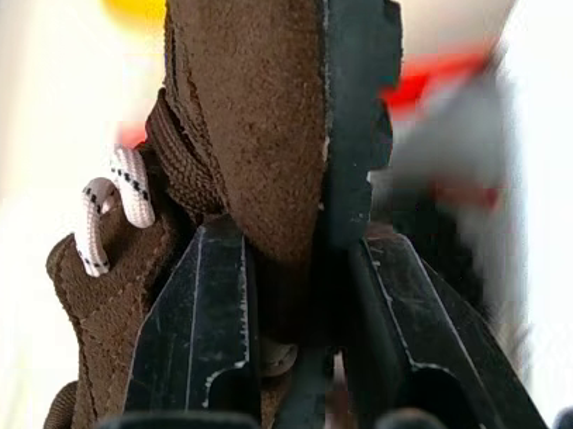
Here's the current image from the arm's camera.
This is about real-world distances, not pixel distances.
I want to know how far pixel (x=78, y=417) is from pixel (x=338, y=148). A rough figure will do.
4 in
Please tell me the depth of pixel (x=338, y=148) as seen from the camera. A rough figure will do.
3 in
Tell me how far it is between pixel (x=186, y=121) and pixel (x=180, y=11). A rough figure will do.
1 in
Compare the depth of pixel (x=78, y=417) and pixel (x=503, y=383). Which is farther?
pixel (x=78, y=417)
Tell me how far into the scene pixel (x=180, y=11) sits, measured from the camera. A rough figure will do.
3 in
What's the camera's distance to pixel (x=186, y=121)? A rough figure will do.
4 in
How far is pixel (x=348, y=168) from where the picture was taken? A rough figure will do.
3 in
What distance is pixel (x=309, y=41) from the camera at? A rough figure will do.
3 in
